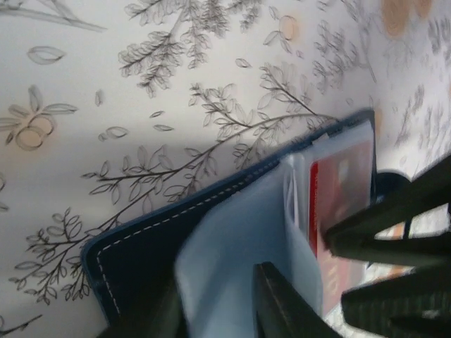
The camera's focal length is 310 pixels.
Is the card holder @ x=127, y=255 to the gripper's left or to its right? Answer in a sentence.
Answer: Relative to my fingers, the card holder @ x=127, y=255 is on my left.
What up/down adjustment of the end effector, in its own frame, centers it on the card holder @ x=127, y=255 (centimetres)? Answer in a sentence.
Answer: In the wrist view, the vertical jog that puts the tool tip in line with the card holder @ x=127, y=255 is 1.1 cm up.
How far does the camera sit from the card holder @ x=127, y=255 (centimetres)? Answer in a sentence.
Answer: Measured from the camera, the card holder @ x=127, y=255 is 8.9 cm away.
